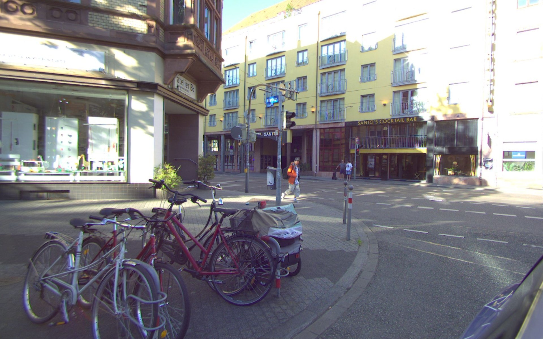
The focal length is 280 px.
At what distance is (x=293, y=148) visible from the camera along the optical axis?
38.6 m

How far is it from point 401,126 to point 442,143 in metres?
3.41

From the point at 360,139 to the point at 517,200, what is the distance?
50.7 ft

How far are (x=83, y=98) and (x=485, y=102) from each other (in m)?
24.9

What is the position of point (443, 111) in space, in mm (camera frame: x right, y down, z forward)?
(13873, -4196, 22153)

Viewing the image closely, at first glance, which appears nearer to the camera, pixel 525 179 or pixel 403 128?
pixel 525 179

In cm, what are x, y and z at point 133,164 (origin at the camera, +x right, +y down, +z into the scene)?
(-410, -4, 854)

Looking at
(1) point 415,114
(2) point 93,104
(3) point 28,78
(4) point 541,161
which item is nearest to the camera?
(3) point 28,78

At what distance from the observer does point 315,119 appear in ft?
94.9

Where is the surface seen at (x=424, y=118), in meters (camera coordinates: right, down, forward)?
(12.75, -3.75, 22.91)

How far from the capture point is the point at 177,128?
12268 millimetres

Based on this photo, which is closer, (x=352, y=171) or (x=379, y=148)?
(x=379, y=148)

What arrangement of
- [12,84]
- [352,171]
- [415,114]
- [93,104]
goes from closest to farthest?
[12,84] < [93,104] < [415,114] < [352,171]

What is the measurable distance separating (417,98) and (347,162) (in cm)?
761

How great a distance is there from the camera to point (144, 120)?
8.62m

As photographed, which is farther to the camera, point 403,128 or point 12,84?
point 403,128

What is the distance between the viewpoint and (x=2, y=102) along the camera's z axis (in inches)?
366

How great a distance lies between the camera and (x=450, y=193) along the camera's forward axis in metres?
14.0

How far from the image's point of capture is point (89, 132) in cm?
875

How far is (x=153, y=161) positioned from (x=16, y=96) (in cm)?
639

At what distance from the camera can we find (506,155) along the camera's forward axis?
2450 cm

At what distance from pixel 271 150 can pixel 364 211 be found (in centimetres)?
3095

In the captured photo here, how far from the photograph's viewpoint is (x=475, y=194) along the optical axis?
529 inches
